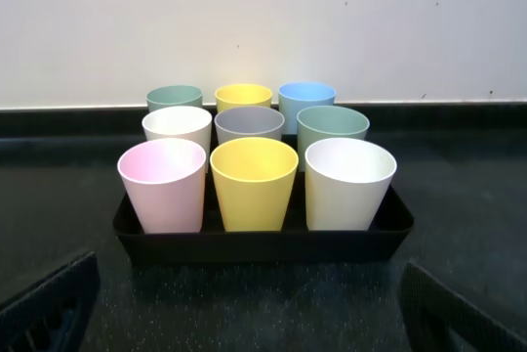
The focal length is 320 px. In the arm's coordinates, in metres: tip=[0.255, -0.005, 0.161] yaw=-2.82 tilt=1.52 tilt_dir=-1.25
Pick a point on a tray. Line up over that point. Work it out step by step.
Tray: pixel (263, 245)
Where the gripper would land: below the image
Gap right in the image: about 0.017 m
Gap up in the image: about 0.146 m
Image right, in the arm's axes = (cos(yaw), sin(yaw)) = (cos(-2.82), sin(-2.82)) = (-0.949, -0.316)
Image up, in the arm's axes = (-sin(yaw), cos(yaw)) = (0.316, -0.949)
Move = gap right * image right + gap up * image up = 0.017 * (-0.949, -0.316) + 0.146 * (0.316, -0.949) = (0.030, -0.144) m
Goal = tip + move = (0.255, -0.005) + (0.030, -0.144) = (0.285, -0.149) m
Distance to move = sqrt(0.030^2 + (-0.144)^2) = 0.147 m
Lined up already (within 0.02 m)? 0.147 >= 0.02, so no
